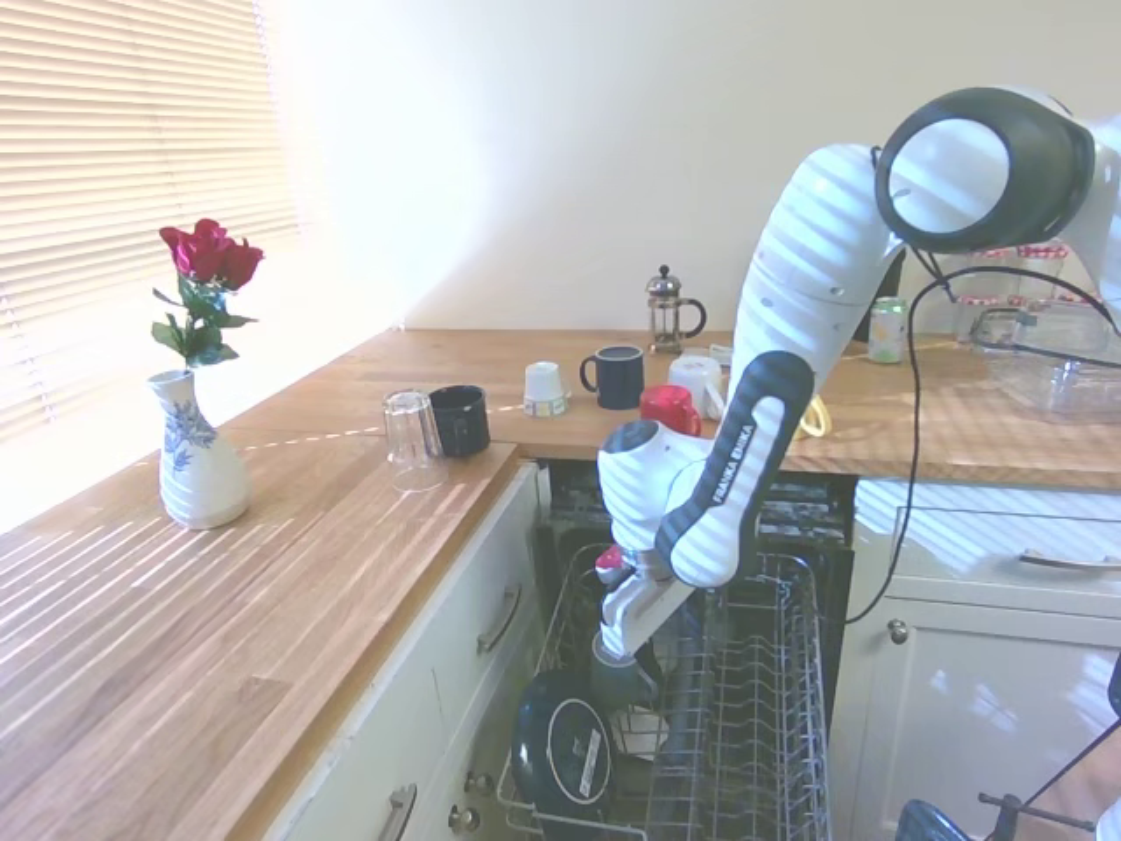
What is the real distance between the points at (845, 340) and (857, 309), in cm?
3.0
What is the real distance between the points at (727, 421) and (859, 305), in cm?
14.7
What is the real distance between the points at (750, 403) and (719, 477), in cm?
7.6
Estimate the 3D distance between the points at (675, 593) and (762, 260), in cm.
43.5
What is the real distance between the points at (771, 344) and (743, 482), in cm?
12.7
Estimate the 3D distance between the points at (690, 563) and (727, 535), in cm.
4.6
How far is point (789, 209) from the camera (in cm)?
57.6
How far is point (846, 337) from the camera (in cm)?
61.0
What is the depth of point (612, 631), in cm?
80.4
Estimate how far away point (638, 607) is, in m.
0.816
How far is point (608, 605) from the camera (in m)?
0.795
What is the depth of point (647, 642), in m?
0.849
